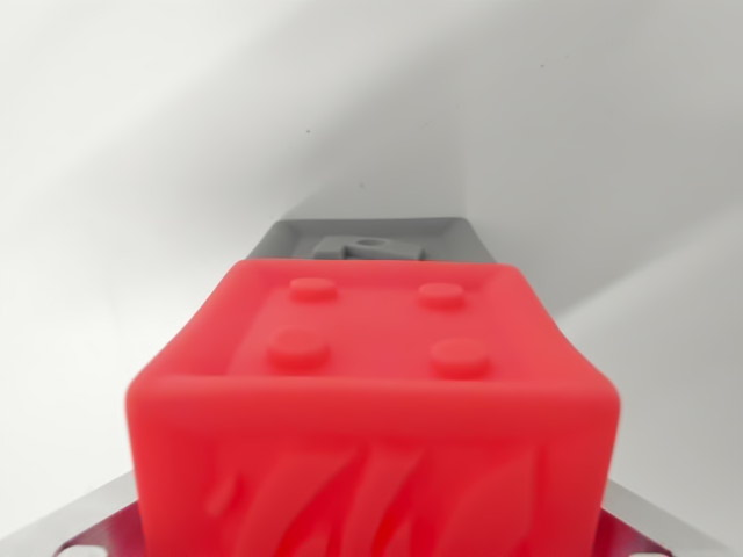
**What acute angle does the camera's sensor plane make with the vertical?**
approx. 73 degrees

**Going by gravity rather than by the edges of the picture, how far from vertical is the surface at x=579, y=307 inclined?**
approx. 90 degrees

